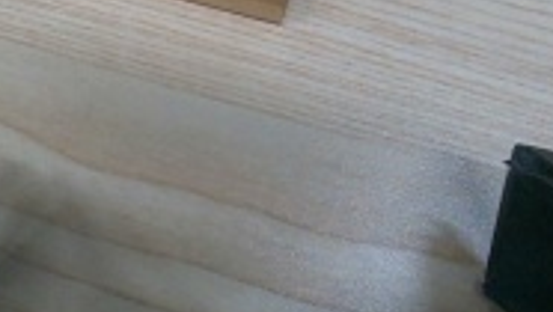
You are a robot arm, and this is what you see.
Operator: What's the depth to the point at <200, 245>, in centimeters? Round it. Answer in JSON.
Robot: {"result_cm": 11}
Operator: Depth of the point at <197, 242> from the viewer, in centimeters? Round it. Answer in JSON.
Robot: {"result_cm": 11}
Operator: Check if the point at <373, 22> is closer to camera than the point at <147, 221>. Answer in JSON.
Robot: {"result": false}
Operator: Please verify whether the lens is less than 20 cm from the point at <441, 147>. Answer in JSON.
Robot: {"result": true}
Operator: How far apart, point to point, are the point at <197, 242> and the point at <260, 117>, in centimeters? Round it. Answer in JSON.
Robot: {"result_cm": 3}
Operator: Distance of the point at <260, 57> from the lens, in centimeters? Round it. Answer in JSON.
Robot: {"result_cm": 12}
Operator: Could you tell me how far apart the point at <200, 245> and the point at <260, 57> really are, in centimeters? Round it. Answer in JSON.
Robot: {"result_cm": 4}
